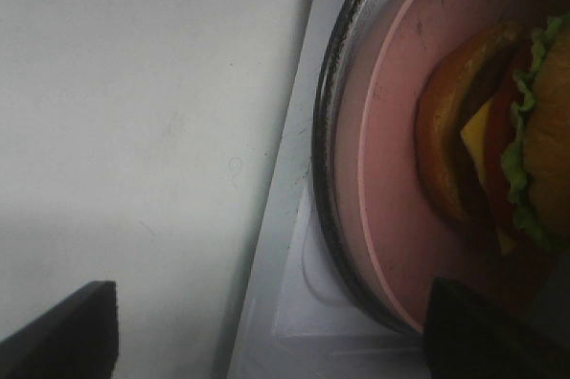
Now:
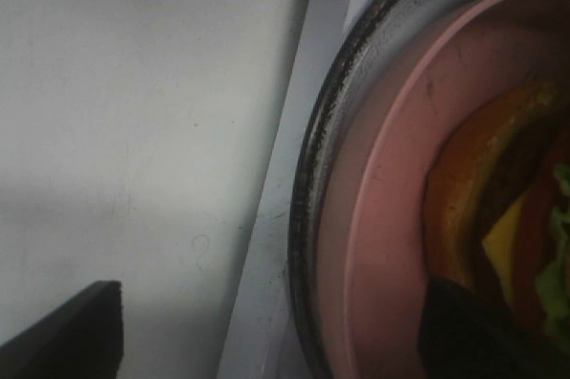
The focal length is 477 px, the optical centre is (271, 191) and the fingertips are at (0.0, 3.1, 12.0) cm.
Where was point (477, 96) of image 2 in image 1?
[457, 35]
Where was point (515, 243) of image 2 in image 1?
[485, 132]
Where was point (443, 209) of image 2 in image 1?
[431, 119]
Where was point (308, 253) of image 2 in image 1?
[327, 155]
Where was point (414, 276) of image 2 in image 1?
[409, 181]
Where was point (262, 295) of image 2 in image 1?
[289, 195]
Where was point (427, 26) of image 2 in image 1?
out of view
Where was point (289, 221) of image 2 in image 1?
[312, 130]
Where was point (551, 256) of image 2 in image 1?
[512, 139]
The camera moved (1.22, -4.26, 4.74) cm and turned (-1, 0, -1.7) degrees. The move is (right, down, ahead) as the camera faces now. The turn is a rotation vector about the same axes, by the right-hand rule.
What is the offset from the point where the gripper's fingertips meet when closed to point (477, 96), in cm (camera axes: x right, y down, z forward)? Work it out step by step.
Same point in image 1: (457, 35)
Lens distortion: small
Corrected for the turn = (457, 35) rotated by (1, 0, 1.7) degrees = (463, 31)
Parallax in y = 31 − 96 = -65 px
Pixels from centre = 31 − 191 = -160 px
Depth = (focal length × move down − pixels from centre × move ahead) ÷ parallax = (477 × (-4.26) − (-160) × 4.74) ÷ (-65) = (-2032.02 − (-758.4)) ÷ (-65) = -1273.62 ÷ (-65) = 19.6 cm
Right of the camera = (x − centre x) × depth ÷ focal length = (477 − 271) × 19.6 ÷ 477 = 8.5 cm
Down from the camera = (y − centre y) × depth ÷ focal length = (96 − 191) × 19.6 ÷ 477 = -3.9 cm
Offset = (right, down, depth) − fingertips = (8.5, -3.9, 19.6) − (0.0, 3.1, 12.0) = (8.5, -7.0, 7.6) cm
Is that point where the fingertips would close? no
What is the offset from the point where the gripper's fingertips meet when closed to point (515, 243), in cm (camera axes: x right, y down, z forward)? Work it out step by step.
Same point in image 1: (485, 132)
Lens distortion: small
Corrected for the turn = (485, 132) rotated by (1, 0, 1.7) degrees = (487, 130)
Parallax in y = 130 − 243 = -113 px
Pixels from centre = 130 − 191 = -61 px
Depth = (focal length × move down − pixels from centre × move ahead) ÷ parallax = (477 × (-4.26) − (-61) × 4.74) ÷ (-113) = (-2032.02 − (-289.14)) ÷ (-113) = -1742.88 ÷ (-113) = 15.4 cm
Right of the camera = (x − centre x) × depth ÷ focal length = (515 − 271) × 15.4 ÷ 477 = 7.9 cm
Down from the camera = (y − centre y) × depth ÷ focal length = (243 − 191) × 15.4 ÷ 477 = 1.7 cm
Offset = (right, down, depth) − fingertips = (7.9, 1.7, 15.4) − (0.0, 3.1, 12.0) = (7.9, -1.4, 3.4) cm
Is that point where the fingertips would close? no
